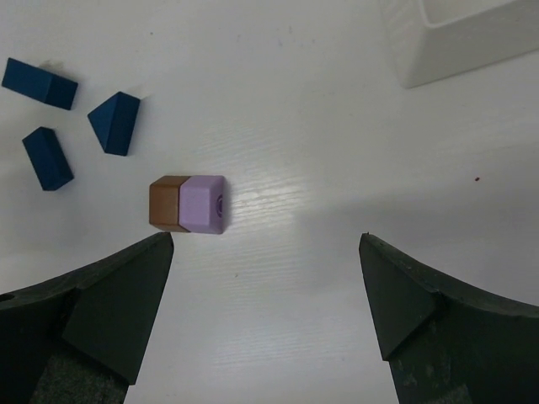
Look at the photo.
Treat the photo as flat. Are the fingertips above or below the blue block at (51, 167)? below
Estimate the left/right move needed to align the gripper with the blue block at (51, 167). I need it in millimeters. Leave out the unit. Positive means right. -220
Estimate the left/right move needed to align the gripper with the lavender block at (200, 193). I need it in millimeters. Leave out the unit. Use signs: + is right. -58
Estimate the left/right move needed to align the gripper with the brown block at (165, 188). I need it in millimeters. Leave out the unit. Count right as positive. -91
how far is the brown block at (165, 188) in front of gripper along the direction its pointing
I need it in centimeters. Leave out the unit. 10.7
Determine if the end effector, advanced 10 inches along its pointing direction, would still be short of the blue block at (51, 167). no
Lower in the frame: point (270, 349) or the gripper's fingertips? point (270, 349)
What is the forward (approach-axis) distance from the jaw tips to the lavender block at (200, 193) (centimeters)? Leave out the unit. 9.9
